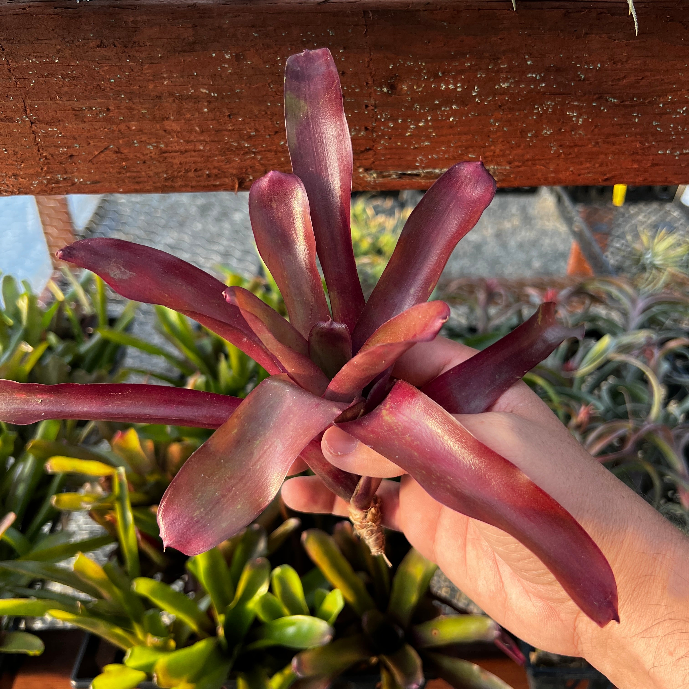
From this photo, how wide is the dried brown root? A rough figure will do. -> about 10 mm
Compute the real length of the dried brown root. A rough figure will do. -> about 26 mm
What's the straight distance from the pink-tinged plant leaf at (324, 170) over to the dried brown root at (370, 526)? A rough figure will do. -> about 121 mm
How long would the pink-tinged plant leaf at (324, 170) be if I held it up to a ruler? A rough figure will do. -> about 88 mm
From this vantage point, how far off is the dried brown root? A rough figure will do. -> about 283 mm
